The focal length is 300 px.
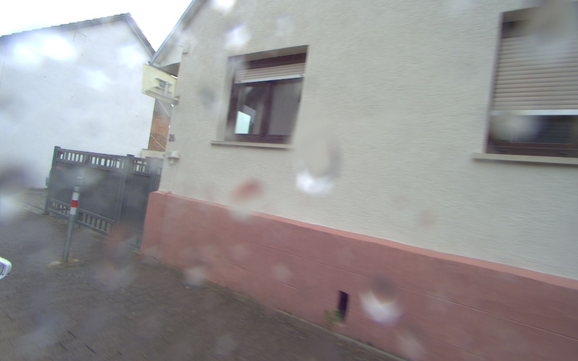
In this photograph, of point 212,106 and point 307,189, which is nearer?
point 307,189

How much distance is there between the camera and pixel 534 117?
2696 millimetres

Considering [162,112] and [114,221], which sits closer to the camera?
[114,221]

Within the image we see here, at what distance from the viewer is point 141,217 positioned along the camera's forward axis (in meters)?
5.42

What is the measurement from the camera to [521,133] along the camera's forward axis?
17.9ft

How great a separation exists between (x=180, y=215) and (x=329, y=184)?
8.41 ft

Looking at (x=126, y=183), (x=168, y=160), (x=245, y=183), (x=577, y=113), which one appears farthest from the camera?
(x=168, y=160)

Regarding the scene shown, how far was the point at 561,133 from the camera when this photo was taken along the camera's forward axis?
203 inches

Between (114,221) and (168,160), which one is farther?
(168,160)

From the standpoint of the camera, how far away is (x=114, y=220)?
231 inches

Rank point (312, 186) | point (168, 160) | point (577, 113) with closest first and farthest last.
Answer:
1. point (577, 113)
2. point (312, 186)
3. point (168, 160)

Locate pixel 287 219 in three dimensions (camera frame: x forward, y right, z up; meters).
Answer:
(3.78, -0.04, -0.38)

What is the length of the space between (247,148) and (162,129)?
17.7 metres

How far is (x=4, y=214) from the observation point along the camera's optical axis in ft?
23.3

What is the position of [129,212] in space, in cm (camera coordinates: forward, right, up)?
(563, -305, -44)

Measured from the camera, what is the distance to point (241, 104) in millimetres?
5027

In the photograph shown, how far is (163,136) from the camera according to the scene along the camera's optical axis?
1992cm

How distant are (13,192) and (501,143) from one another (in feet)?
54.4

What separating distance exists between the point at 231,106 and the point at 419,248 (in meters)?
3.47

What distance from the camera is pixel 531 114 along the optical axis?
2733 millimetres

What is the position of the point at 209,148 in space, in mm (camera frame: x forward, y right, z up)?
(4714, -1290, 607)

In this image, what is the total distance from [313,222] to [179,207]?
2.39m

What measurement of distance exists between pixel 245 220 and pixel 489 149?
9.45 feet
